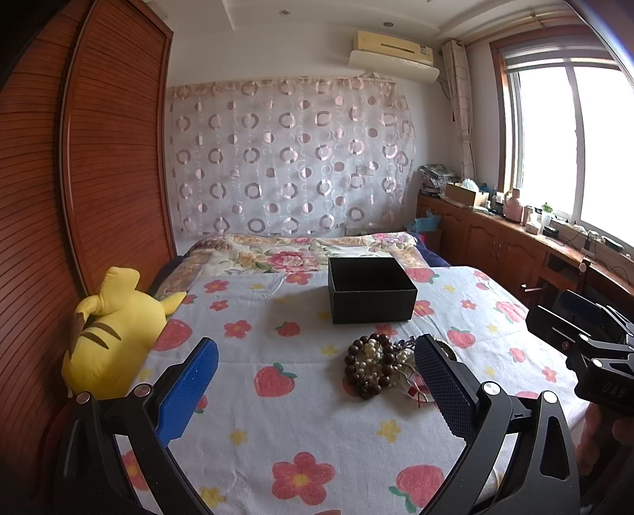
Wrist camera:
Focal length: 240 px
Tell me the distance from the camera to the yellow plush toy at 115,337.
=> 42 cm.
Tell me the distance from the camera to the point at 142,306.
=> 55 cm.
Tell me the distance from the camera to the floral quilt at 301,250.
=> 138 cm.
